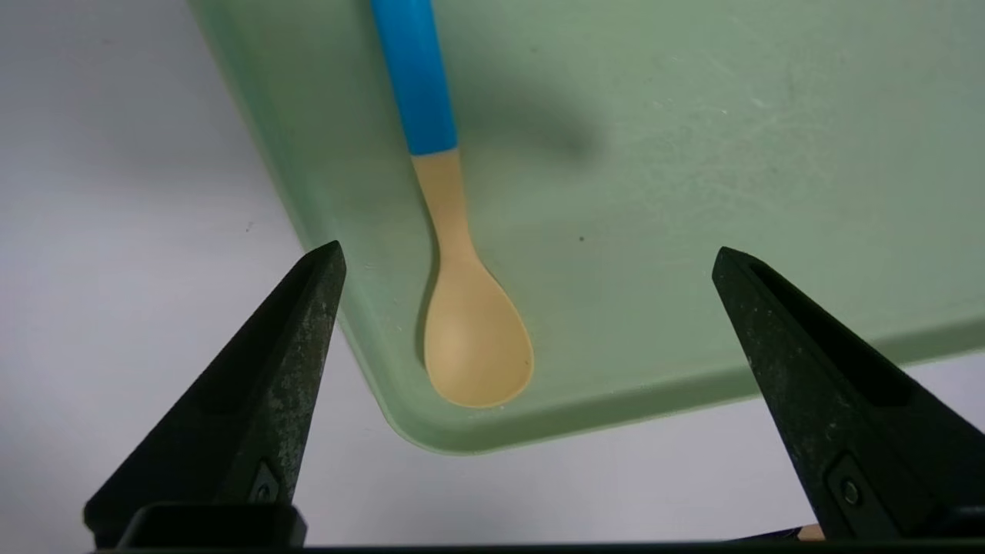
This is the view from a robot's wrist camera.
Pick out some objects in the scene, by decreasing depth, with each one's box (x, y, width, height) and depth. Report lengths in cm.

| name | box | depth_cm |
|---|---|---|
| wooden spoon | [372, 0, 161, 408] | 18.9 |
| green tray | [192, 0, 793, 453] | 16.1 |

